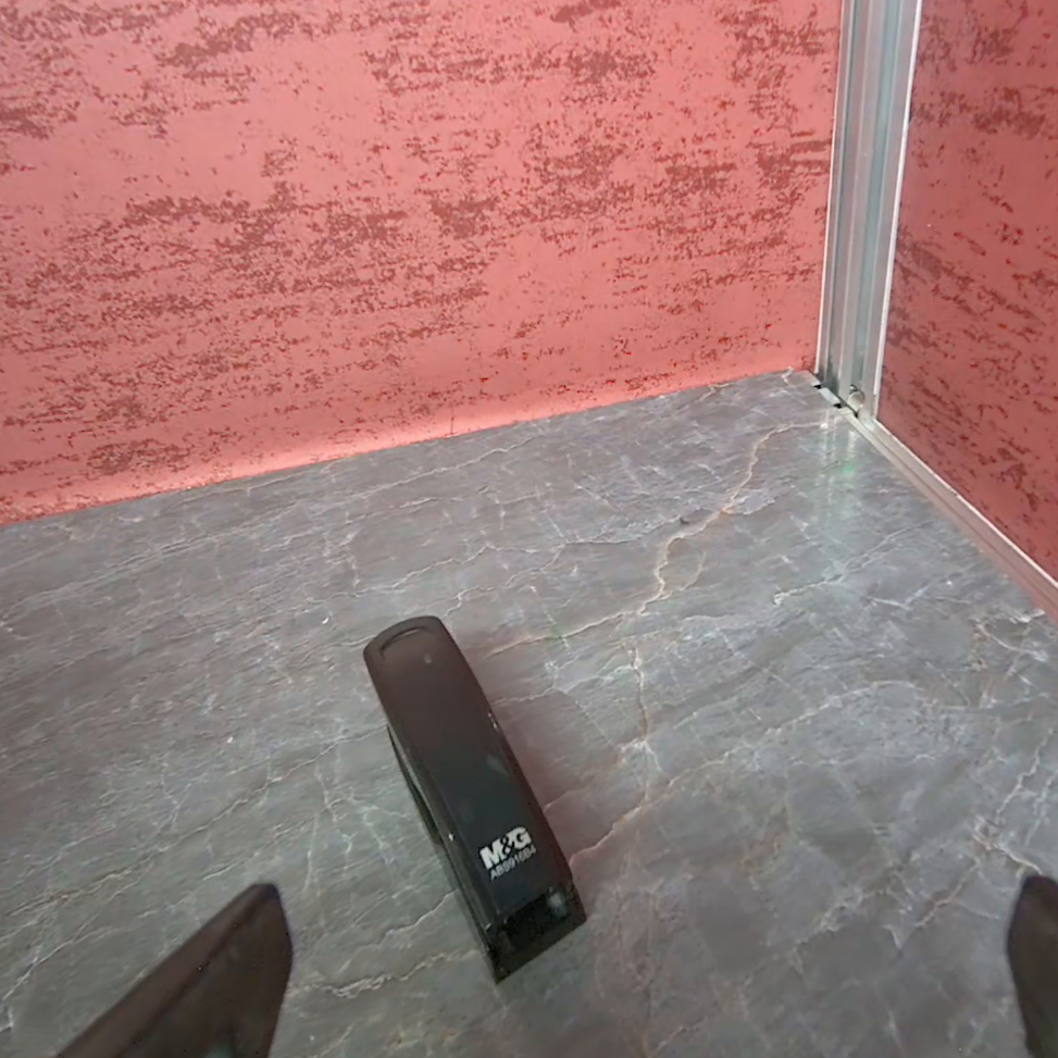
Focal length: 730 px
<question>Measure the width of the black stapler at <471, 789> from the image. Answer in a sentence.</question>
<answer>I'd estimate 0.030 m.</answer>
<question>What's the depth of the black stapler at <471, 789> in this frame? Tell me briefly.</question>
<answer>Roughly 0.208 m.</answer>
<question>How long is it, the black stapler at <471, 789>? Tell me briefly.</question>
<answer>Looks like 0.107 m.</answer>
